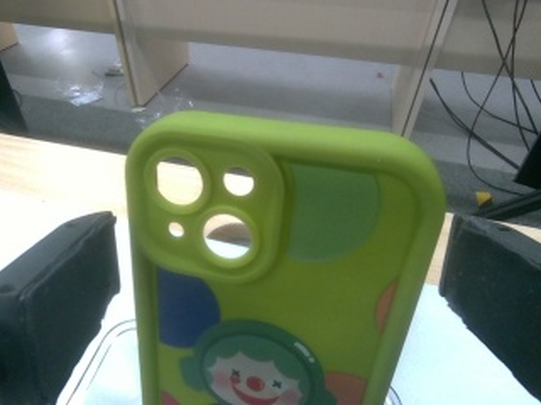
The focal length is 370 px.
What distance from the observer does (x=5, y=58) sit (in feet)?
6.76

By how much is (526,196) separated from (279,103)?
1.09 meters

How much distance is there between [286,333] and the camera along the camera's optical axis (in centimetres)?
10.4

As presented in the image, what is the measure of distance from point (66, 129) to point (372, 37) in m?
1.30

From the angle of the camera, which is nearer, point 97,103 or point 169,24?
point 169,24

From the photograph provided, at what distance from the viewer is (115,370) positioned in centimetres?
18.9

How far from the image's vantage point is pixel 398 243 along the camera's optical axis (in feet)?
0.29

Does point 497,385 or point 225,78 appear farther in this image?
point 225,78

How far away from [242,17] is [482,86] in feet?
4.16

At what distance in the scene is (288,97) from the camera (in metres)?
1.85

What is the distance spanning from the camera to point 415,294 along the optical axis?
0.09 meters

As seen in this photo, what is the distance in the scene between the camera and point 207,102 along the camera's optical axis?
1753 millimetres

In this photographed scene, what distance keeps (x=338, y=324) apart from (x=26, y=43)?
9.291ft

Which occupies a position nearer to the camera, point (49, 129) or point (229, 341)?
point (229, 341)

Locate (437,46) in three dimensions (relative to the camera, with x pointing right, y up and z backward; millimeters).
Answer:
(570, 539, -1301)

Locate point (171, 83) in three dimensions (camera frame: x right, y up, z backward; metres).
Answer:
(-0.517, 0.621, -1.883)

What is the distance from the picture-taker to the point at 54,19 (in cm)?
150.8
